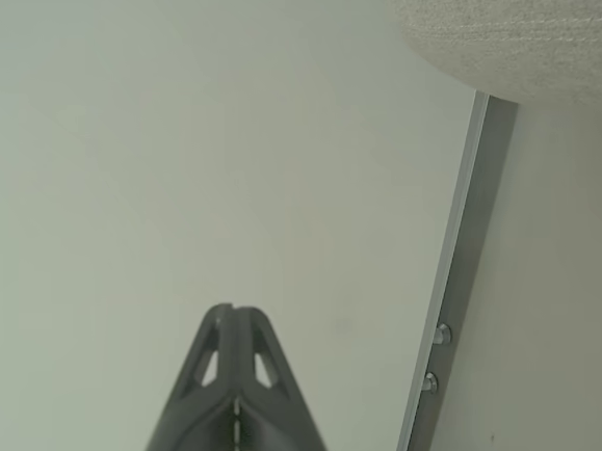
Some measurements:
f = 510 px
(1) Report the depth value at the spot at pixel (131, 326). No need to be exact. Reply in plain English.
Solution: From the viewpoint of this photo, the spot at pixel (131, 326) is 755 mm away.
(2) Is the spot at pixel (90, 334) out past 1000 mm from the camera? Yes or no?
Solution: no
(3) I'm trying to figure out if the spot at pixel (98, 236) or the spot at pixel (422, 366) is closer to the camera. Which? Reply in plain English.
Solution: Of the spot at pixel (98, 236) and the spot at pixel (422, 366), the shallower in depth is the spot at pixel (98, 236).
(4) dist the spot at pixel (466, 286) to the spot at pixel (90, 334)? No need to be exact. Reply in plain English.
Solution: Between the spot at pixel (466, 286) and the spot at pixel (90, 334), the distance is 638 mm.
